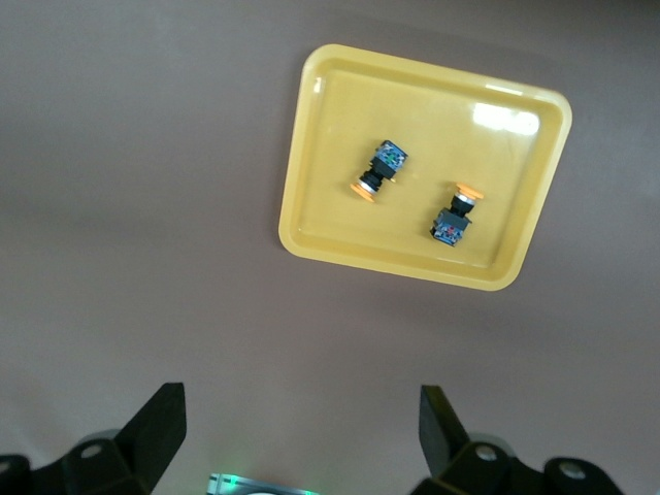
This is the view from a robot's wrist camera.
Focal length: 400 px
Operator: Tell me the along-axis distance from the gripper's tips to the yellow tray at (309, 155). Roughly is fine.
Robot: ~0.38 meters.
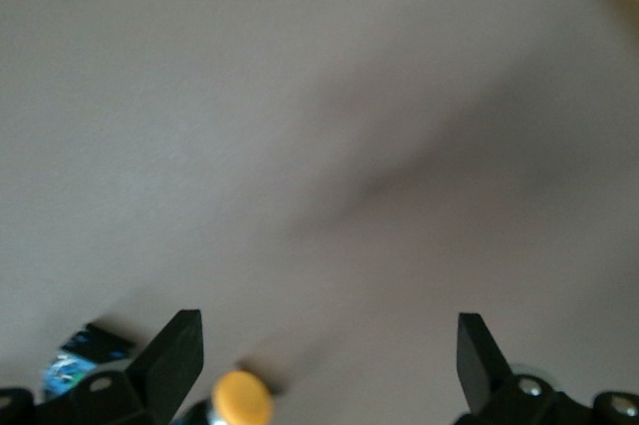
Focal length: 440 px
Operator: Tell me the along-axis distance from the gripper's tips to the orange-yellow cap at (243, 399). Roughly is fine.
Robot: ~0.08 meters.
